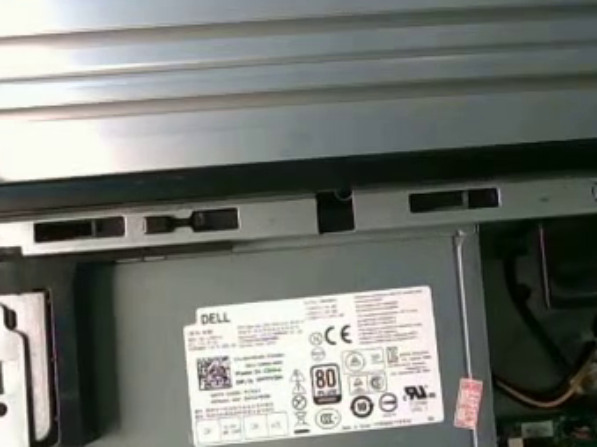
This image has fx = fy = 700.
Question: How far does the camera sit from pixel <328, 381> in cm?
Answer: 21.2

Question: How far does the camera sit from pixel <287, 176> in cm?
Answer: 20.8

Question: How far does the camera sit from pixel <143, 159> in cm?
Answer: 38.4

Question: How far does the camera sit from pixel <231, 395> in cm?
Answer: 21.3

